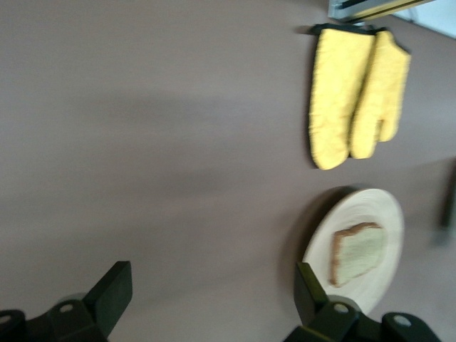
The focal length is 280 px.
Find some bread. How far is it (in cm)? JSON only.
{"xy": [358, 246], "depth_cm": 55.5}
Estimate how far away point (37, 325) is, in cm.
10.3
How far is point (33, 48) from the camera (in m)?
0.26
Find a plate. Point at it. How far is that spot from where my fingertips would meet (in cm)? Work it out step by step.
Where the fingertips would meet: pixel (212, 278), depth ≈ 16.4 cm
Plate: pixel (375, 206), depth ≈ 55.4 cm
Forward = object depth - fingertip depth = 55.4 - 16.4 = 39.0 cm
Right of the fingertips ≈ 30.4 cm
Down from the fingertips ≈ 0.3 cm
Total distance = sqrt(forward^2 + right^2 + down^2) = sqrt(39.0^2 + 30.4^2 + 0.3^2) = 49.4 cm
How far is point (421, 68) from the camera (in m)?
0.60
